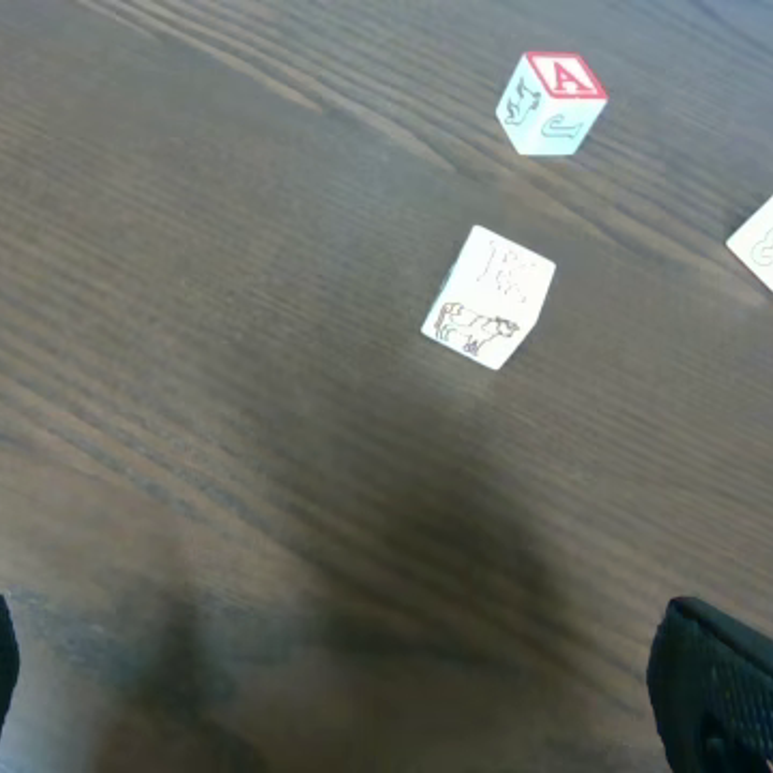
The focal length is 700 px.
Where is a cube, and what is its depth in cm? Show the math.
Pixel: (552, 99)
Endpoints: (526, 154), (576, 54)
Span in the image = √((576 − 526)² + (154 − 54)²) = 112 px
Physical span ≈ 4.6 cm
Distance from the camera = focal length × physical span / span in the image = 700 × 4.6 / 112 = 28.7 cm
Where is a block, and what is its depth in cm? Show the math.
Pixel: (486, 310)
Endpoints: (463, 355), (518, 246)
Span in the image = √((518 − 463)² + (355 − 246)²) = 122 px
Physical span ≈ 4.0 cm
Distance from the camera = focal length × physical span / span in the image = 700 × 4.0 / 122 = 23.0 cm
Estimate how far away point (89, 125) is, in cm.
25.7
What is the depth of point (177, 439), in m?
0.20
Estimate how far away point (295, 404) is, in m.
0.22
